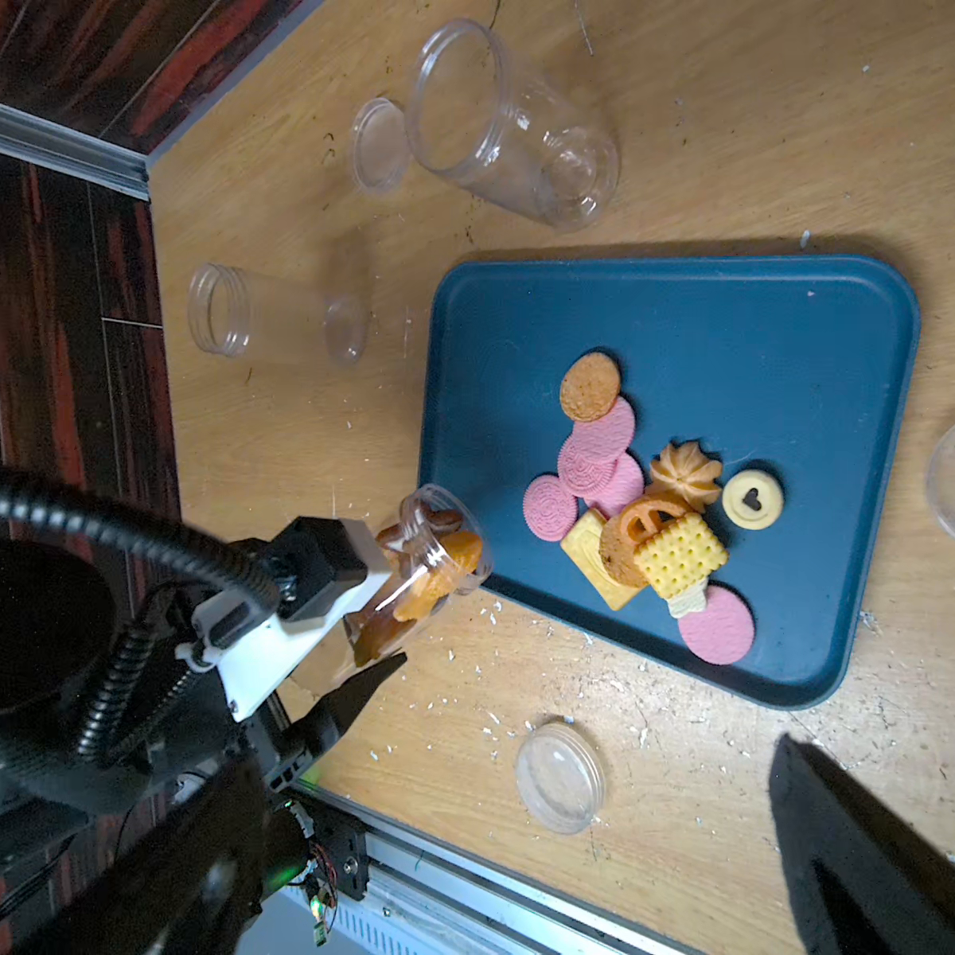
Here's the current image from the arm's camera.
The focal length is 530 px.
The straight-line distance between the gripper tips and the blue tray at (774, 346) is 25.9 centimeters.
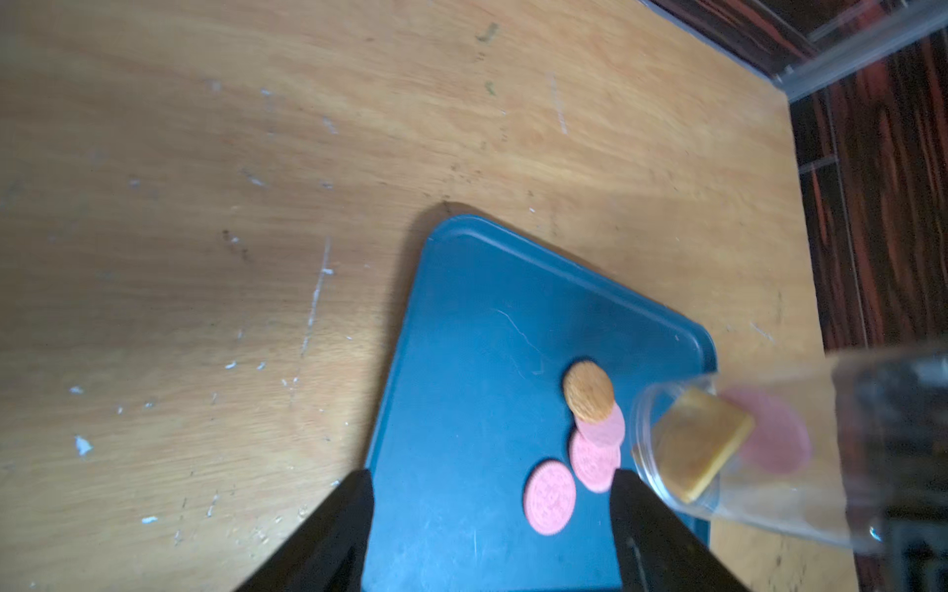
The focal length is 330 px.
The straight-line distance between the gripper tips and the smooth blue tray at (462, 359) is 11.9 centimeters.
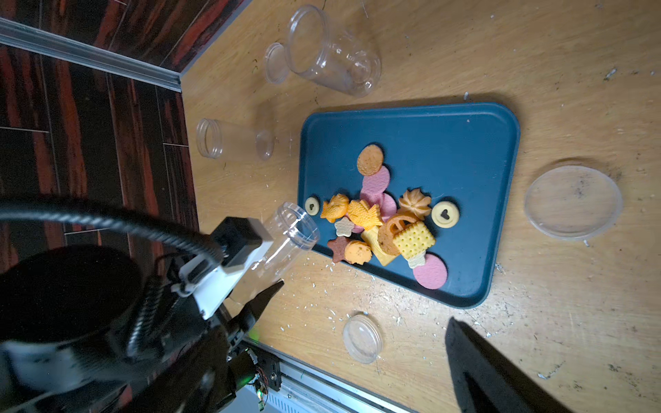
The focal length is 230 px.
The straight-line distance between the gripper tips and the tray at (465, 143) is 25.2 centimeters.
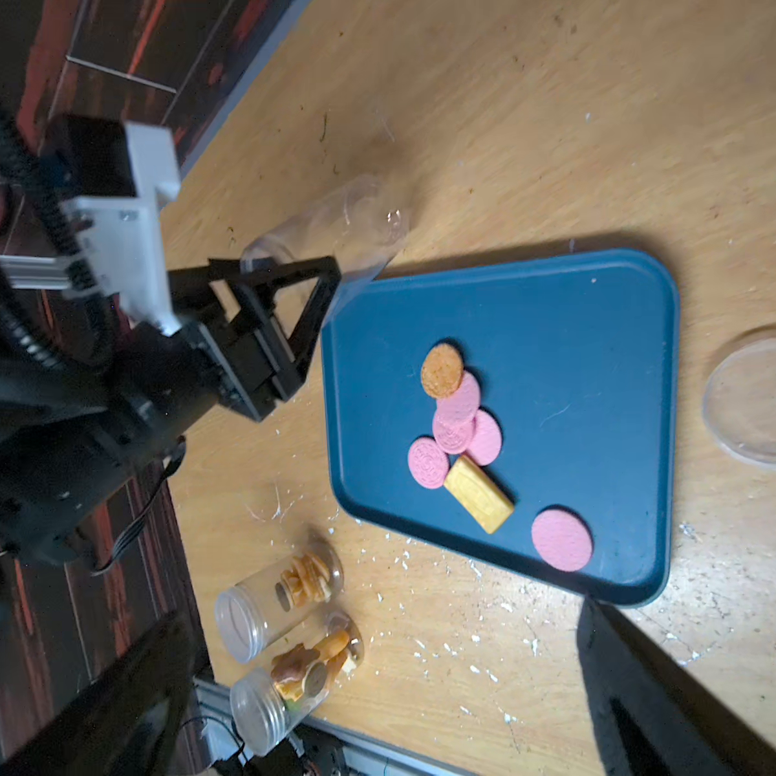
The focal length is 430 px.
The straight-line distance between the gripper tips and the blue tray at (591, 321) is 25.2 centimeters.
